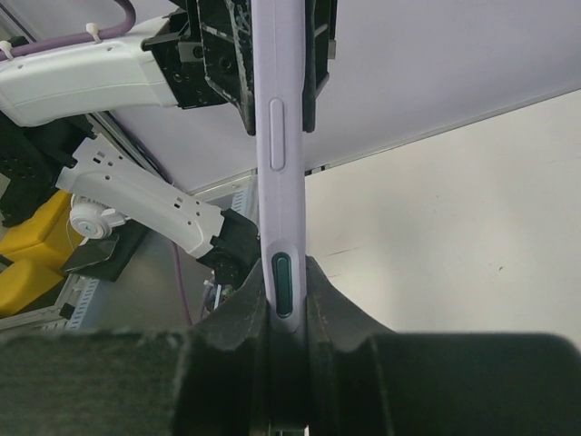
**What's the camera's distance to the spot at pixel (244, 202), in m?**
0.756 metres.

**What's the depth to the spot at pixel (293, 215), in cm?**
9.4 centimetres.

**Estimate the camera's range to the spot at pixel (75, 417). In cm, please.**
2.9 centimetres.

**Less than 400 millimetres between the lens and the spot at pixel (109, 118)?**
No.

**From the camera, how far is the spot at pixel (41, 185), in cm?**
37.9 centimetres.

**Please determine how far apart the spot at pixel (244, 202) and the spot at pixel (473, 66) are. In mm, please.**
503 millimetres.

